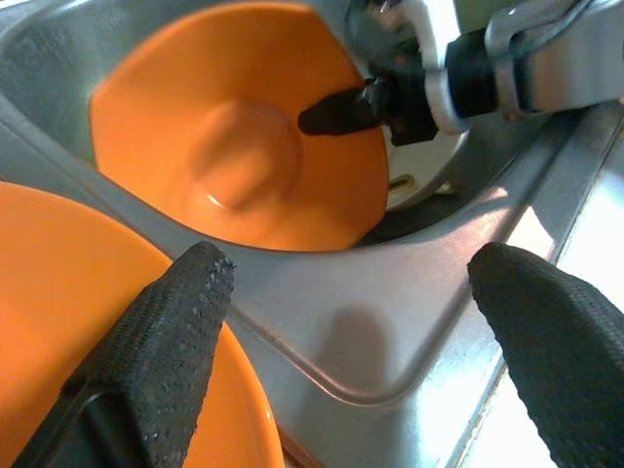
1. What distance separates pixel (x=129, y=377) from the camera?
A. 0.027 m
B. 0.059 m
B. 0.059 m
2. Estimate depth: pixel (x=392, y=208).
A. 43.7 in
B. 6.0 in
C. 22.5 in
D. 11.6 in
D. 11.6 in
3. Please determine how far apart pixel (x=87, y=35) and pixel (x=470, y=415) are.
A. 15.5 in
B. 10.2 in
A. 15.5 in
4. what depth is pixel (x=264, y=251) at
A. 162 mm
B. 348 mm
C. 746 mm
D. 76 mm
A. 162 mm
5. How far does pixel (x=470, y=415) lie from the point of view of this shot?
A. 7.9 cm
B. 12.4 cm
B. 12.4 cm
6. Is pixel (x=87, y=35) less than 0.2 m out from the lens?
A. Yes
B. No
B. No
